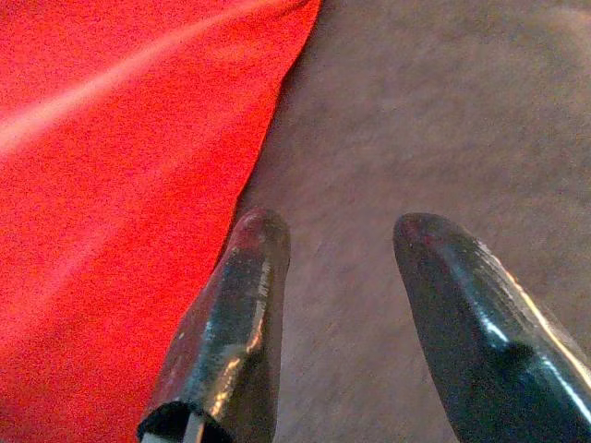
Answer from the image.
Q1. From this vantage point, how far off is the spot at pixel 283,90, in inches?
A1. 7.1 inches

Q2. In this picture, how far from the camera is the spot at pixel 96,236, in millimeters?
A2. 133 millimeters

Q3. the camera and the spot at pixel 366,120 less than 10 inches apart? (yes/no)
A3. yes

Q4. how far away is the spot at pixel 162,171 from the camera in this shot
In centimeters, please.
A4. 14.8 centimeters

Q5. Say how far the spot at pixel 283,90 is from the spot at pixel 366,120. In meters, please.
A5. 0.042 meters

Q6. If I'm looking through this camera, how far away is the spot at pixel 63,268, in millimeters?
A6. 127 millimeters

